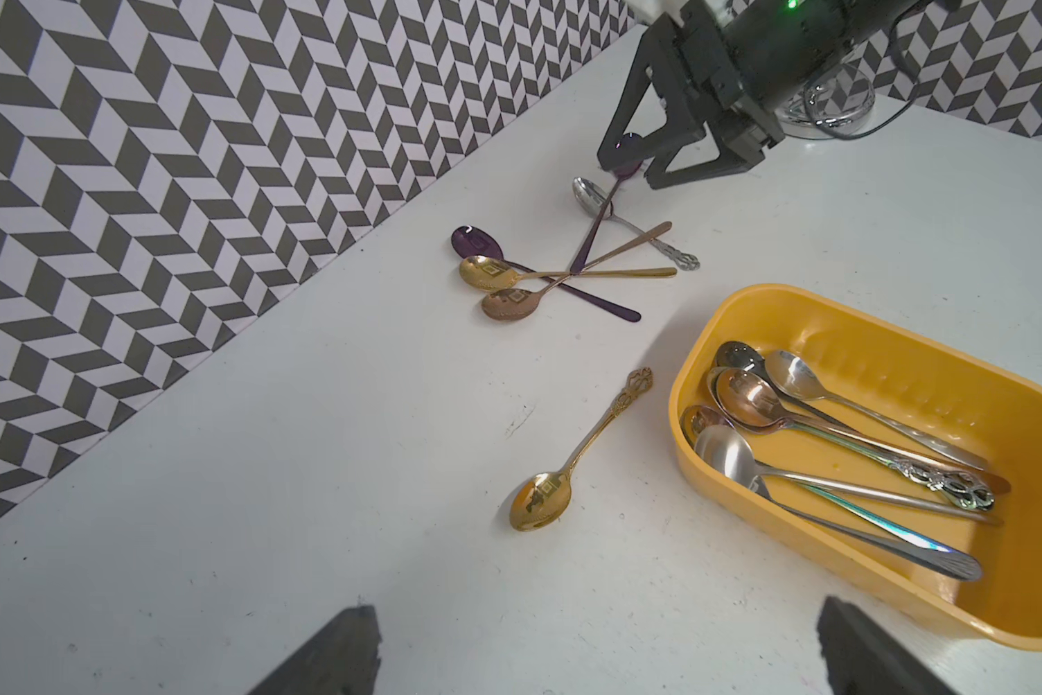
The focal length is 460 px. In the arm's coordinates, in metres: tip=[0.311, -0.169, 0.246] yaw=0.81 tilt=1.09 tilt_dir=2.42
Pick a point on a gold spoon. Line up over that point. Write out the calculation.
Gold spoon: pixel (540, 502)
Where the gripper would land: (597, 669)
Error right in the image ≈ -0.035 m
Error up in the image ≈ 0.094 m
Image right, in the arm's axes = (cos(yaw), sin(yaw)) = (cos(0.81), sin(0.81)) = (0.689, 0.724)
Image up, in the arm's axes = (-sin(yaw), cos(yaw)) = (-0.724, 0.689)
Move = error right * image right + error up * image up = -0.035 * (0.689, 0.724) + 0.094 * (-0.724, 0.689) = (-0.092, 0.039) m
Target = tip + move = (0.311, -0.169) + (-0.092, 0.039) = (0.219, -0.130) m
Length of the move = sqrt((-0.092)^2 + 0.039^2) = 0.100 m
Already lined up (within 0.02 m)? 0.100 >= 0.02, so no
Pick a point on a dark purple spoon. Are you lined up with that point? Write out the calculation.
Dark purple spoon: pixel (471, 242)
Where the gripper would land: (597, 669)
Error right in the image ≈ -0.113 m
Error up in the image ≈ 0.348 m
Image right, in the arm's axes = (cos(yaw), sin(yaw)) = (cos(0.81), sin(0.81)) = (0.689, 0.724)
Image up, in the arm's axes = (-sin(yaw), cos(yaw)) = (-0.724, 0.689)
Move = error right * image right + error up * image up = -0.113 * (0.689, 0.724) + 0.348 * (-0.724, 0.689) = (-0.330, 0.158) m
Target = tip + move = (0.311, -0.169) + (-0.330, 0.158) = (-0.019, -0.011) m
Length of the move = sqrt((-0.330)^2 + 0.158^2) = 0.366 m
Lined up (within 0.02 m)? 0.366 >= 0.02, so no
